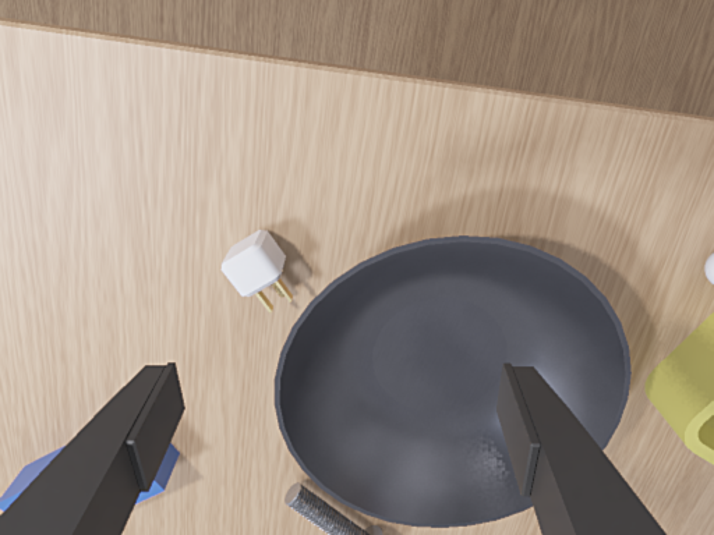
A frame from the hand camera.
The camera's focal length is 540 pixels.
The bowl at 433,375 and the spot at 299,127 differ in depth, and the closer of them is the spot at 299,127.
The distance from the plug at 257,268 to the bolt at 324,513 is 183 millimetres.
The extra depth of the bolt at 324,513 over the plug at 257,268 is 82 millimetres.
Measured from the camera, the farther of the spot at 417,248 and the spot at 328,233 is the spot at 328,233.
